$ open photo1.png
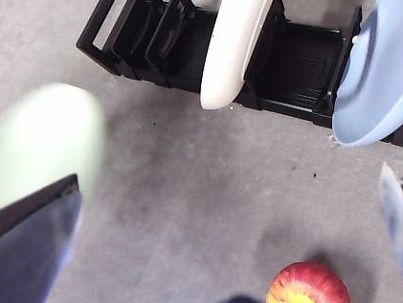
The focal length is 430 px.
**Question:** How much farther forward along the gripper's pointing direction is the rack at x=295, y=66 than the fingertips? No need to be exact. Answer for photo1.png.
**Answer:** Approximately 38 cm

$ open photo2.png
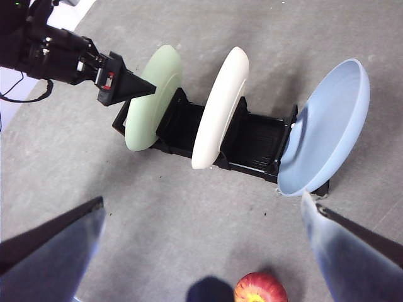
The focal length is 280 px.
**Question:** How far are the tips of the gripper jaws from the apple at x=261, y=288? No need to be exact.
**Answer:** Approximately 28 cm

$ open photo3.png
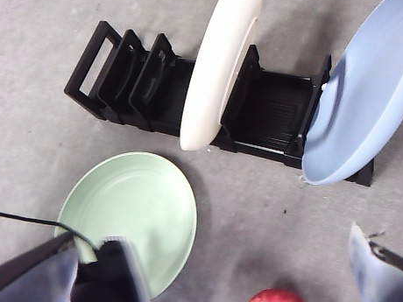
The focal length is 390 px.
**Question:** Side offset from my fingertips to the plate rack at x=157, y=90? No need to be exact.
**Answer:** Left 8 cm

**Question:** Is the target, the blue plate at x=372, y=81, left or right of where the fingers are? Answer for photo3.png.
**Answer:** Right

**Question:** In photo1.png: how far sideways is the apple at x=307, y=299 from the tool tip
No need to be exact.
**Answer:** Right 1 cm

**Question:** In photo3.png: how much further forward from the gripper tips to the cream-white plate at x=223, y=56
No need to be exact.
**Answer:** Approximately 24 cm

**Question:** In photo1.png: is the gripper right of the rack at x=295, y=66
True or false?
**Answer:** False

